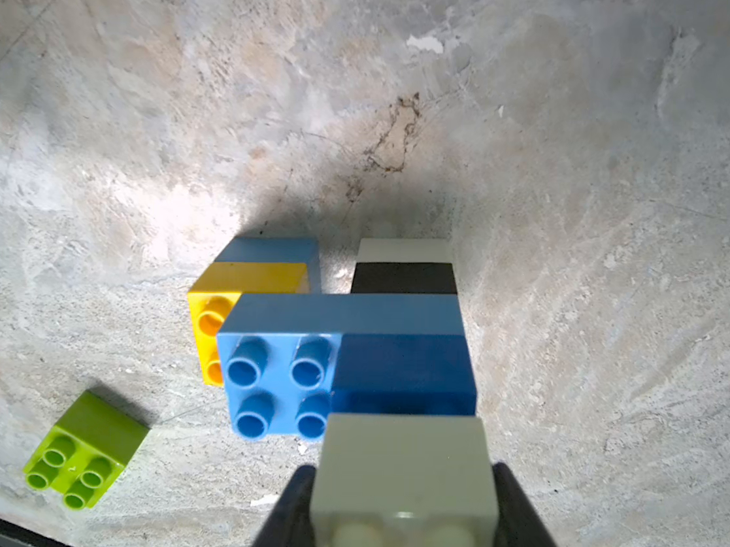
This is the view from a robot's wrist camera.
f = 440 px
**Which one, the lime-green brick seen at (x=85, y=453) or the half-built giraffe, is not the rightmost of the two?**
the lime-green brick

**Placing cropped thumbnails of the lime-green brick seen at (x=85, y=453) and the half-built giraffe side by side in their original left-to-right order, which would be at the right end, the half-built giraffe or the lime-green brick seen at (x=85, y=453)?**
the half-built giraffe

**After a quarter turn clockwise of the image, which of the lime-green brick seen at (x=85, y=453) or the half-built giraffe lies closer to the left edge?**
the lime-green brick

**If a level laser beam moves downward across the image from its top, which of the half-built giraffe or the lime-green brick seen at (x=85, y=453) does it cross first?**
the half-built giraffe

